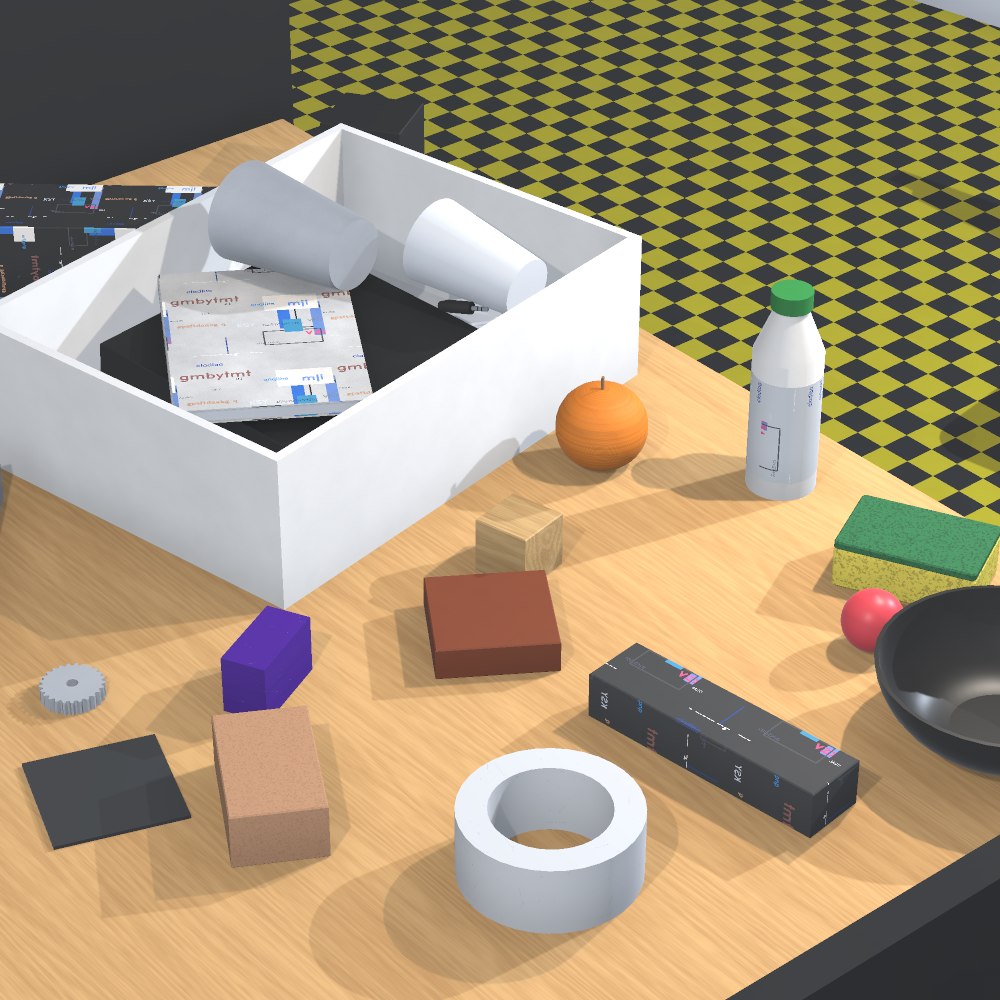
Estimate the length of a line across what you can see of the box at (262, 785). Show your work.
True span: about 6.2 cm
Edge pixels: (219, 791), (322, 779)
Span in the image = sqrt((322 - 219)^2 + (791 - 779)^2) = 104 px
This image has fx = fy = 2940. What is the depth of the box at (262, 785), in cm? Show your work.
Distance = focal length * true span / span in the image = 2940 * 6.2 / 104 = 175.3 cm
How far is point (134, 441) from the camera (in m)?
2.027
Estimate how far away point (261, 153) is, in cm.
257.0
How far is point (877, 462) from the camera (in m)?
3.851
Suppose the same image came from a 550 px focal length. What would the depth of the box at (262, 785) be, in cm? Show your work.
Distance = focal length * true span / span in the image = 550 * 6.2 / 104 = 32.8 cm
